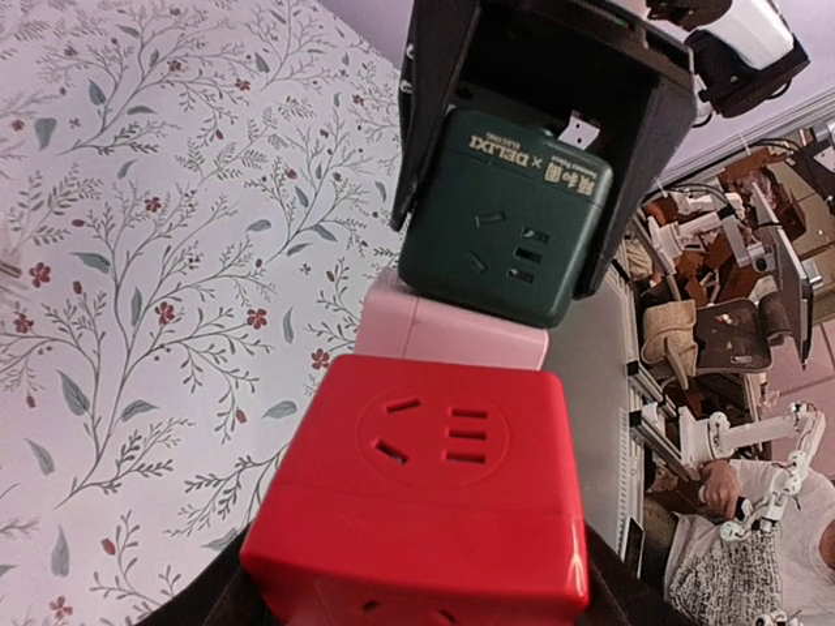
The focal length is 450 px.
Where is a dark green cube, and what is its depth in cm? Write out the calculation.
Location: (512, 198)
Edges: (475, 309), (535, 128)
Apparent size = sqrt((535 - 475)^2 + (309 - 128)^2) = 191 px
Real size ≈ 5.7 cm
Distance from the camera = focal length * real size / apparent size = 450 * 5.7 / 191 = 13.4 cm
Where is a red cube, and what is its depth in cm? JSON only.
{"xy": [422, 505], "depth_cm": 7.2}
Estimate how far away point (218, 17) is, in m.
0.40
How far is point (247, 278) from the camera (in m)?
0.34
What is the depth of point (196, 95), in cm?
35.3
